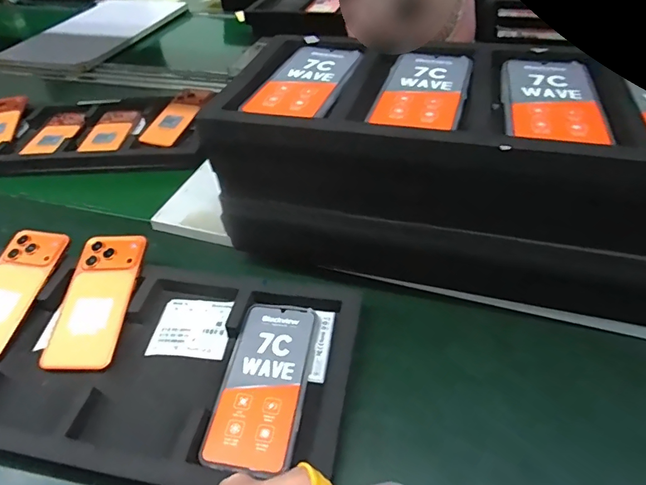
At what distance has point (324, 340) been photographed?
459 millimetres

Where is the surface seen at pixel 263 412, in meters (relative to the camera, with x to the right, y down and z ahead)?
(-0.054, 0.152, 0.395)

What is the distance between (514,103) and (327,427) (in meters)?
0.330

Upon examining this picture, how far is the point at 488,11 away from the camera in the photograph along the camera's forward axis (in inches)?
34.65

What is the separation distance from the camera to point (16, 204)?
2.178 ft

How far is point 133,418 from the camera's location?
0.404m

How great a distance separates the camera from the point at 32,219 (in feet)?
2.128

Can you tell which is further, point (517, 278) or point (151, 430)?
point (517, 278)

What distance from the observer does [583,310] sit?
0.445 m

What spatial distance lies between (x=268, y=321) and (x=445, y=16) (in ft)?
2.088

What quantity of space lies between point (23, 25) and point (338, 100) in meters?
1.738

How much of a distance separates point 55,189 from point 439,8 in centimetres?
72.2

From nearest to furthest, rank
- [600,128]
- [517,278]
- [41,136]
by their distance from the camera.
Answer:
[600,128]
[517,278]
[41,136]

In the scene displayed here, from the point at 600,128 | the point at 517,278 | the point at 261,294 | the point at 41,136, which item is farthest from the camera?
the point at 41,136

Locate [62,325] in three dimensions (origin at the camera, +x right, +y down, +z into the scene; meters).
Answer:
(-0.284, 0.090, 0.474)

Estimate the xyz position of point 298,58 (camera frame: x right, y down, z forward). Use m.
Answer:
(-0.028, -0.207, 0.498)

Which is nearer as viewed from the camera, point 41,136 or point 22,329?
point 22,329

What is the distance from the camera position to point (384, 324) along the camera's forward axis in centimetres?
48.1

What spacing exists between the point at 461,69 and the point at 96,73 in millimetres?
927

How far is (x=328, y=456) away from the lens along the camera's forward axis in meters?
0.359

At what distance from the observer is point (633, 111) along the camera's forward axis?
1.181ft

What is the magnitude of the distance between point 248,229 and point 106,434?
246 mm
